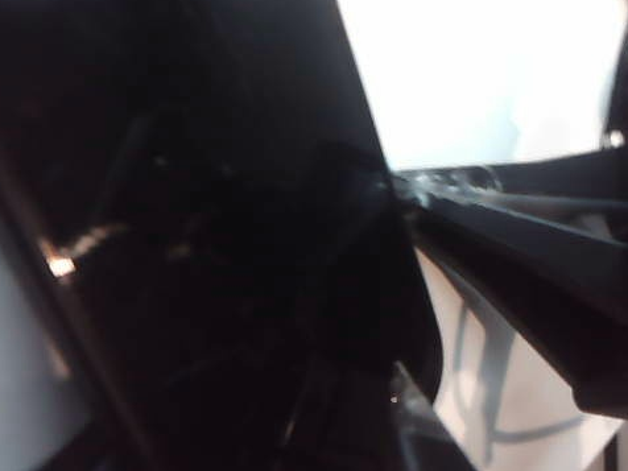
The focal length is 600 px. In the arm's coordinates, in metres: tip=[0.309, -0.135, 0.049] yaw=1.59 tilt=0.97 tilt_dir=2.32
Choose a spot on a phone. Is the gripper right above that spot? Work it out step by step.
Phone: at (198, 186)
Spot straight below the gripper: (208, 379)
Gap right in the image ≈ -0.003 m
Gap up in the image ≈ 0.034 m
Image right, in the arm's axes = (cos(yaw), sin(yaw)) = (cos(1.59), sin(1.59)) = (-0.019, 1.000)
Image up, in the arm's axes = (-sin(yaw), cos(yaw)) = (-1.000, -0.019)
Move = gap right × image right + gap up × image up = -0.003 × (-0.019, 1.000) + 0.034 × (-1.000, -0.019) = (-0.034, -0.004) m
Goal = tip + move = (0.309, -0.135) + (-0.034, -0.004) = (0.275, -0.139) m
Length of the move = √((-0.034)² + (-0.004)²) = 0.034 m
Lined up (within 0.02 m)? 0.034 ≥ 0.02, so no
